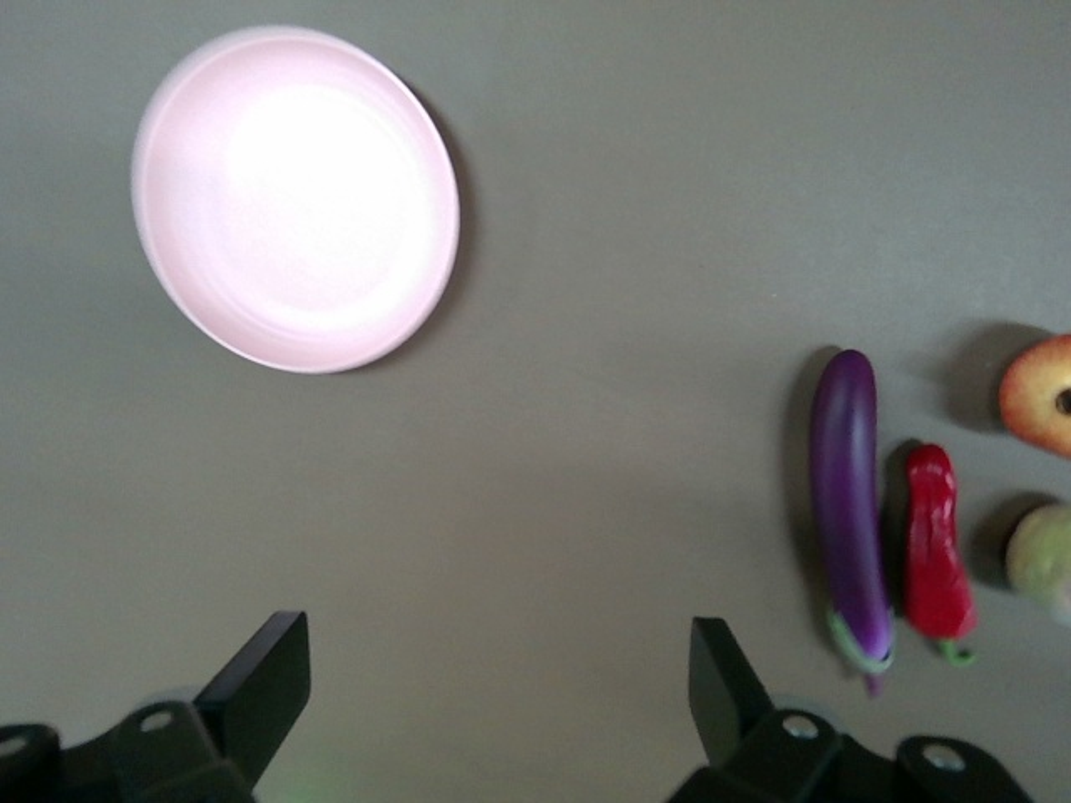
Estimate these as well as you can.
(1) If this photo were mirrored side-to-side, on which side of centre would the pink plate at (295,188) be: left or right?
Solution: Right.
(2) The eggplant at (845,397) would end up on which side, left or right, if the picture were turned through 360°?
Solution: Right.
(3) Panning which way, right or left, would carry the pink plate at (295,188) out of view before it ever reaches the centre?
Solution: Right.
